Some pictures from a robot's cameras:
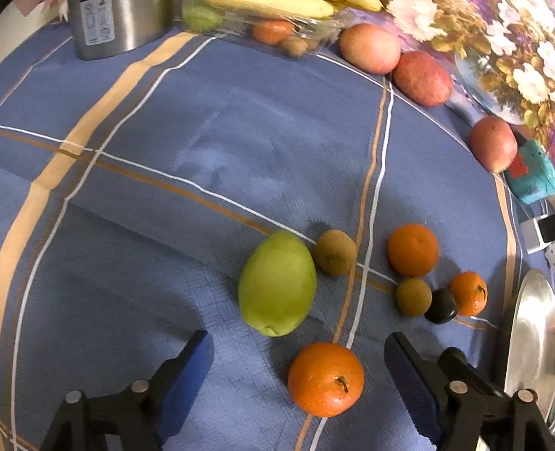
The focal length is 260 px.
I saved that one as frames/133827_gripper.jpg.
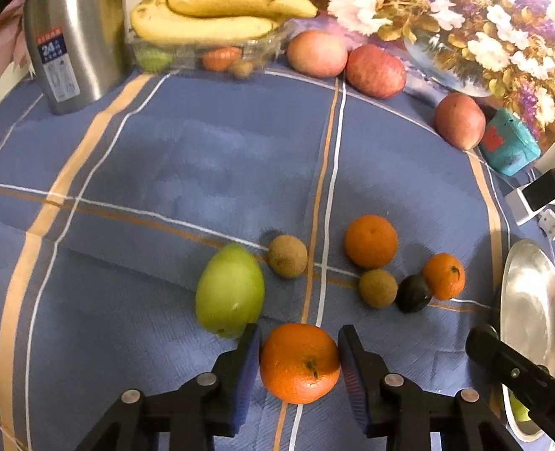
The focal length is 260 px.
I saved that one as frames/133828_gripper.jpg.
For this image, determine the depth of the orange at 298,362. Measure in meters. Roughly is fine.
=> 0.10
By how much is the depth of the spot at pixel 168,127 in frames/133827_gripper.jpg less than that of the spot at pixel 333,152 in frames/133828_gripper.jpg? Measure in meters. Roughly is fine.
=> 0.06
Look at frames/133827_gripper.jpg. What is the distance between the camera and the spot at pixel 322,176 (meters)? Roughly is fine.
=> 0.18
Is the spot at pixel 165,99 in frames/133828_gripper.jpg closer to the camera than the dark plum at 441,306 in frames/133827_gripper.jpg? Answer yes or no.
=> No
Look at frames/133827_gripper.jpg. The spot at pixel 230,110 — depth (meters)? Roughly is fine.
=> 0.18
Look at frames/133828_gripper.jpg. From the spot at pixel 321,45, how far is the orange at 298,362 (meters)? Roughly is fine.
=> 0.31
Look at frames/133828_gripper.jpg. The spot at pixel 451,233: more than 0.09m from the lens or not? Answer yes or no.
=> Yes
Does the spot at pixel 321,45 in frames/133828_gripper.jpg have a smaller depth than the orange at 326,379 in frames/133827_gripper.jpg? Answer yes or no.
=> No
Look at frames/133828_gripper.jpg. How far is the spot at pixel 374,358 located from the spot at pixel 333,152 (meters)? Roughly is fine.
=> 0.18
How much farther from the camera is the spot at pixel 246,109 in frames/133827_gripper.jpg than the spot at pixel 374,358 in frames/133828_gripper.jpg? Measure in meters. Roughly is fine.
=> 0.10
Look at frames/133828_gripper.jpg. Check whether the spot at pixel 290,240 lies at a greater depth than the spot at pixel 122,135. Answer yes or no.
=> No
